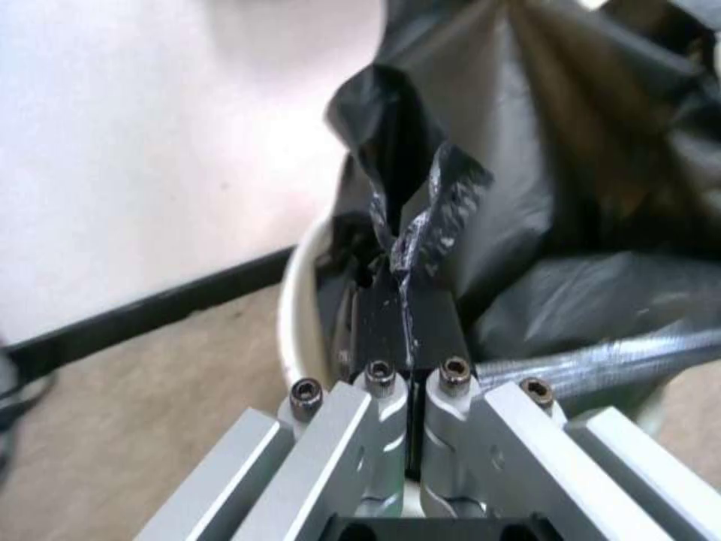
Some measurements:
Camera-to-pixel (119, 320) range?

0.625m

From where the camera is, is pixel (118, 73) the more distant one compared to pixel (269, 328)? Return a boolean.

False

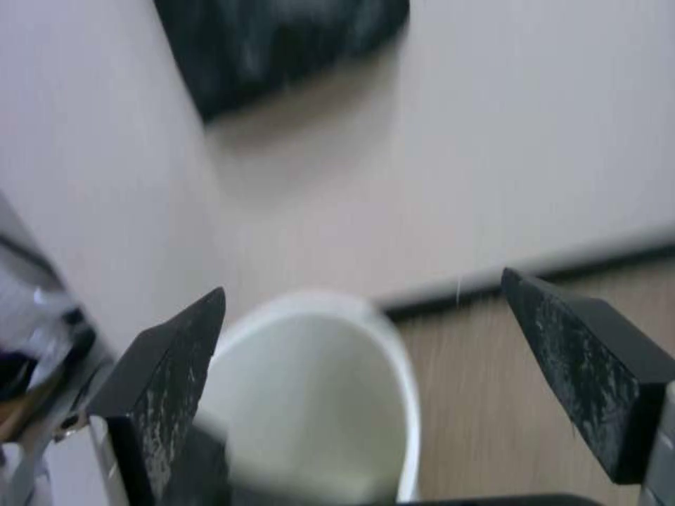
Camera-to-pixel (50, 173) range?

0.617m

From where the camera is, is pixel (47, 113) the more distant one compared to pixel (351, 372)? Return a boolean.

True

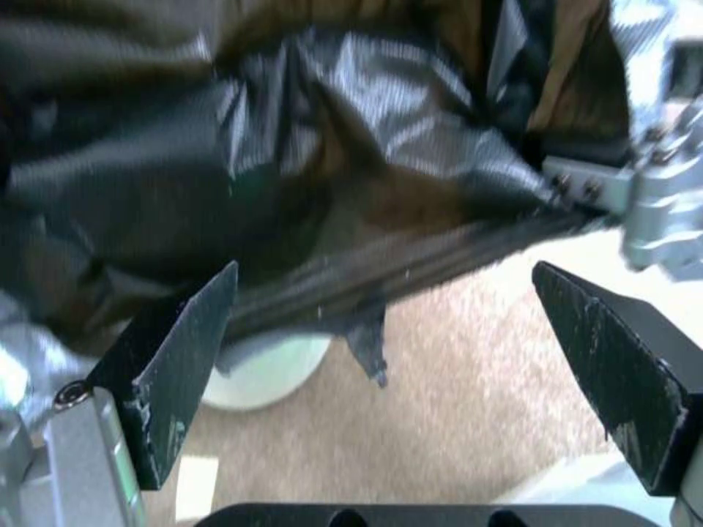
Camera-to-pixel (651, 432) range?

0.077m

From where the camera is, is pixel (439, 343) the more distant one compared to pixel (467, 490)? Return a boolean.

True

